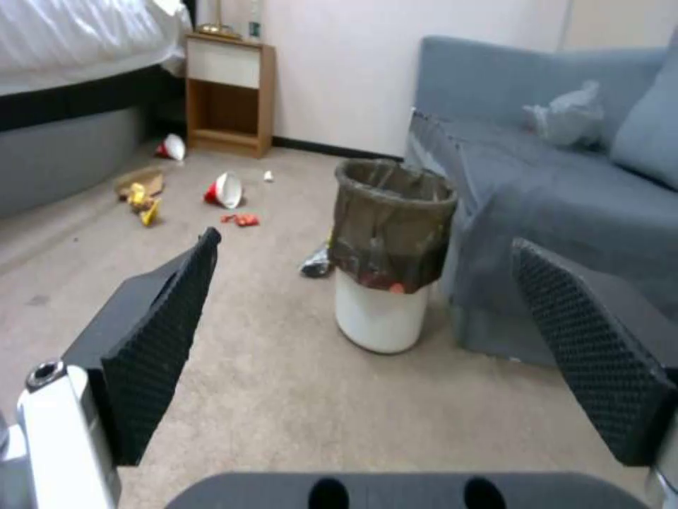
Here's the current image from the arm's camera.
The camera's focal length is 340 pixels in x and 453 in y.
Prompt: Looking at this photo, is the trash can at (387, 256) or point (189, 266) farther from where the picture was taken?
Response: the trash can at (387, 256)

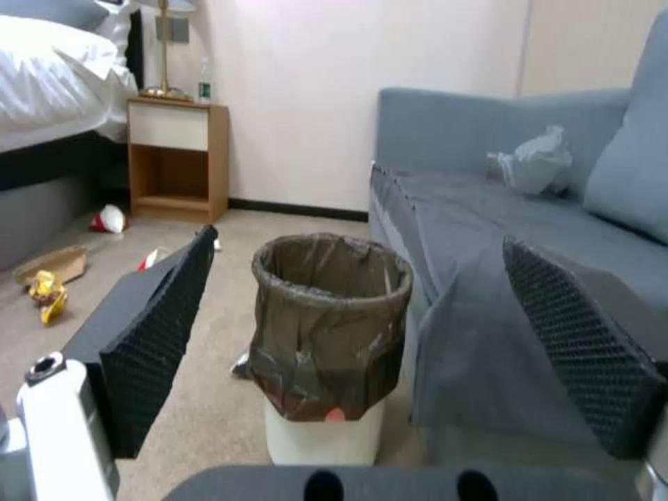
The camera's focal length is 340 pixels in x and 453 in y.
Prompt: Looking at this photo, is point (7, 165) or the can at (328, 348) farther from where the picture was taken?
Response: point (7, 165)

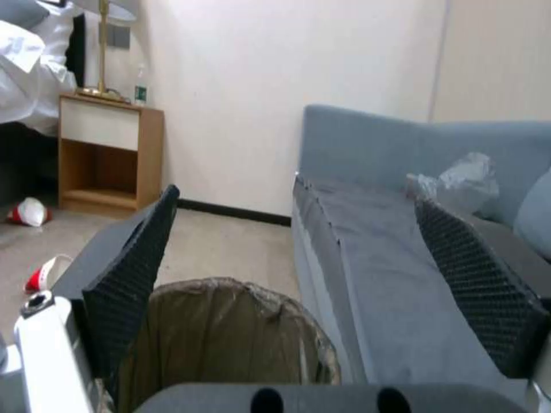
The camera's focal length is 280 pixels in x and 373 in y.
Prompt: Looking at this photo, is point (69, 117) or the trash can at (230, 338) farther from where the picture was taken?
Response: point (69, 117)

